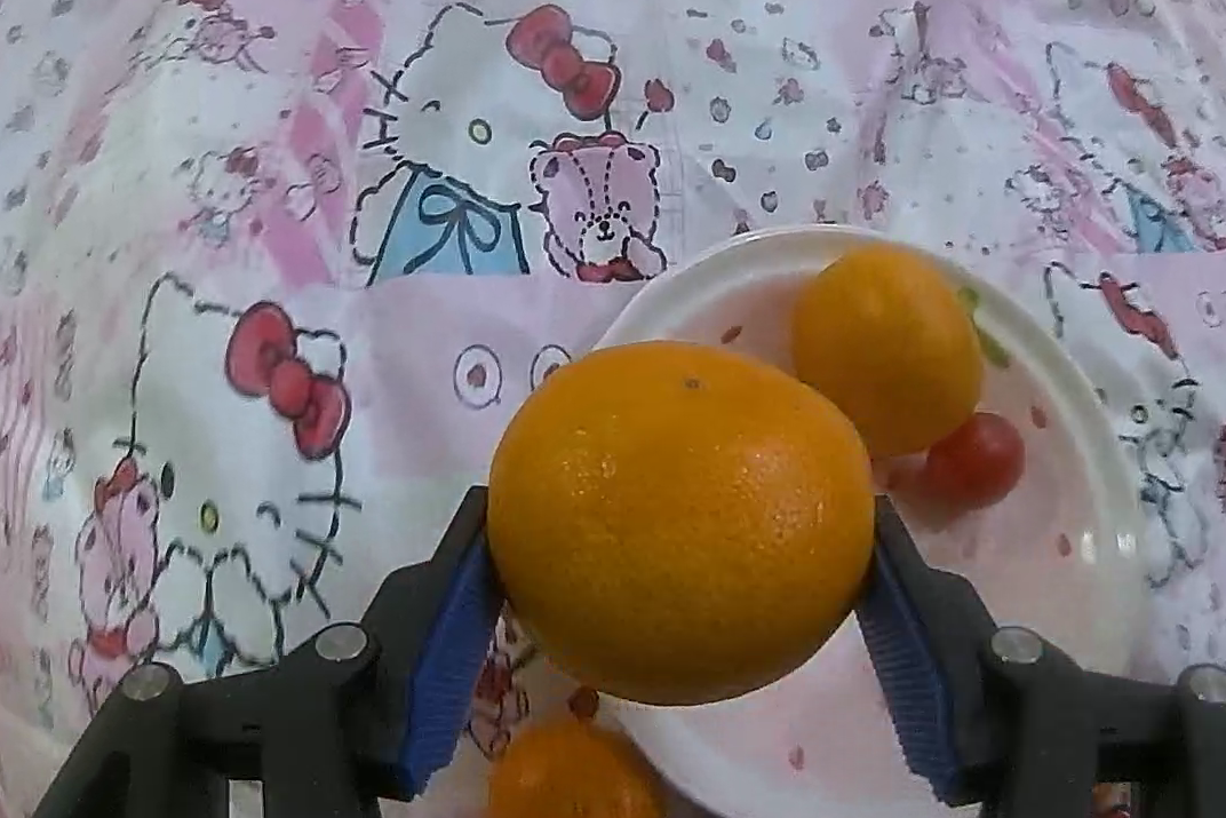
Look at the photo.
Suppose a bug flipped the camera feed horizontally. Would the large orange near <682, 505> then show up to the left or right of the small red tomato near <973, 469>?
right
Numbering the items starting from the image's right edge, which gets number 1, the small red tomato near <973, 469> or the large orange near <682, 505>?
the small red tomato
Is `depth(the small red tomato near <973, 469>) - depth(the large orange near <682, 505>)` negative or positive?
positive
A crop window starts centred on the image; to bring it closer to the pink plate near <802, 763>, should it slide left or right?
right
